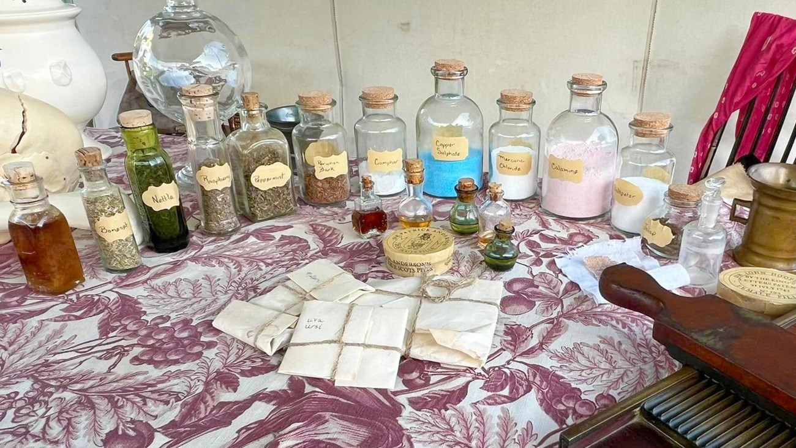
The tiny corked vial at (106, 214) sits 28.3 inches from the camera.
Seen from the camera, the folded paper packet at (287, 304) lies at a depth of 26.4 inches.
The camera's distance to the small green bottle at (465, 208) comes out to 31.8 inches.
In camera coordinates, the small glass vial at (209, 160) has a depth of 30.6 inches.
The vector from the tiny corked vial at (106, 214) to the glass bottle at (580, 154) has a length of 18.2 inches.
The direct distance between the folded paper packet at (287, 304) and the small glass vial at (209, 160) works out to 7.6 inches.
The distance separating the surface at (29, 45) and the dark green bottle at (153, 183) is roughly 12.0 inches.
